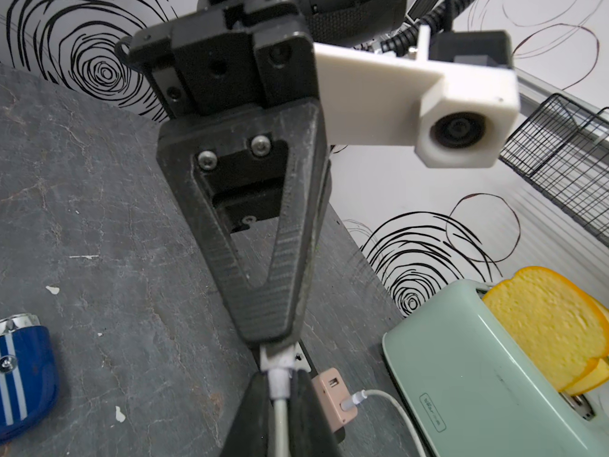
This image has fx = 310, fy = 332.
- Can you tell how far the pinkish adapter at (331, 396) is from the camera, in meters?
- It's 0.277 meters away.
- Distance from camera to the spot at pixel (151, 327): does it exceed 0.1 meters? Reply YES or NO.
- YES
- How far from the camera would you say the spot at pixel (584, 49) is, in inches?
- It's roughly 20.1 inches from the lens.
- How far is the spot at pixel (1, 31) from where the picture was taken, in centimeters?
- It's roughly 42.9 centimeters from the lens.
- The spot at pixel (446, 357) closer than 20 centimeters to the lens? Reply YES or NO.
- NO
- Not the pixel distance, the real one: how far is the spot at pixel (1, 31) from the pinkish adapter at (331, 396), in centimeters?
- Close to 67.3 centimeters.
